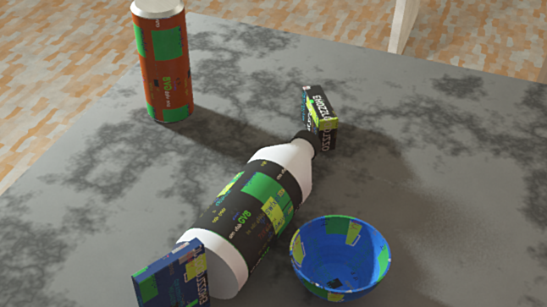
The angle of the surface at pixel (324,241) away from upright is 30 deg.
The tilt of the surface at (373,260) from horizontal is 62 deg.
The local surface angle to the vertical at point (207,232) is 83 deg.
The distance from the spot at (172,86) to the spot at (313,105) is 15.3 cm.
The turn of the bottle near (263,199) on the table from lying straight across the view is 61 deg.
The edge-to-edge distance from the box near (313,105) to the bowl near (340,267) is 13.5 cm.
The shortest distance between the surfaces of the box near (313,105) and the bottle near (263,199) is 2.5 cm.
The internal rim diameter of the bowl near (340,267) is 7.9 cm.
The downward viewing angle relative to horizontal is 40 deg.
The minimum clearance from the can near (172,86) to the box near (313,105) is 12.4 cm.
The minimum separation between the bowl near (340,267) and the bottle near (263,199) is 1.8 cm.
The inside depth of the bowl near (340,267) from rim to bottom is 3.9 cm.
